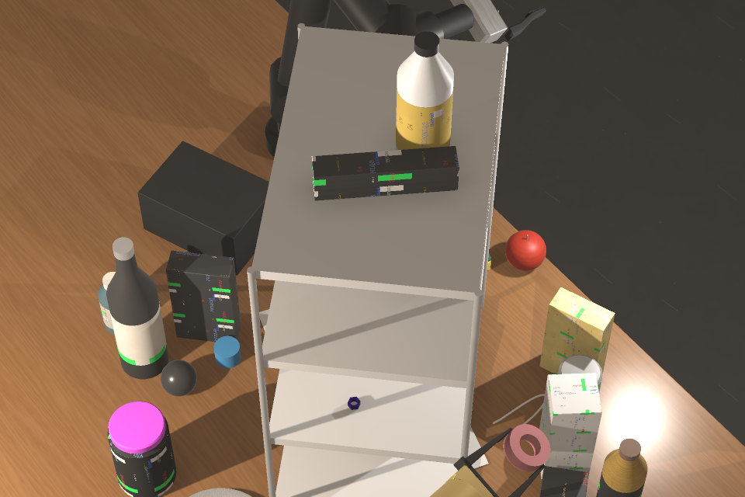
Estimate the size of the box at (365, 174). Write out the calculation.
Real span ≈ 18.0 cm
Edge pixels: (312, 178), (459, 167)
Span in pixels = √((459 − 312)² + (178 − 167)²) = 147 px
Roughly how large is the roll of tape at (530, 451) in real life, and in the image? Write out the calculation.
Real span ≈ 6.1 cm
Edge pixels: (510, 431), (543, 464)
Span in pixels = √((543 − 510)² + (464 − 431)²) = 47 px
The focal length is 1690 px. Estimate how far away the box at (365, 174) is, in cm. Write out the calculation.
Distance from the camera = focal length × real span / span in pixels = 1690 × 18.0 / 147 = 206.9 cm
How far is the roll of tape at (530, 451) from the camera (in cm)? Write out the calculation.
Distance from the camera = focal length × real span / span in pixels = 1690 × 6.1 / 47 = 219.3 cm
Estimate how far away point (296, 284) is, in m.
2.272
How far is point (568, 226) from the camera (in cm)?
389.2
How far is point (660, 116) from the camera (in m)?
4.095
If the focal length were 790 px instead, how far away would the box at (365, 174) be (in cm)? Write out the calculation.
Distance from the camera = focal length × real span / span in pixels = 790 × 18.0 / 147 = 96.7 cm
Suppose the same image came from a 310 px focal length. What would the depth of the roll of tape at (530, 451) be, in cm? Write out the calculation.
Distance from the camera = focal length × real span / span in pixels = 310 × 6.1 / 47 = 40.2 cm
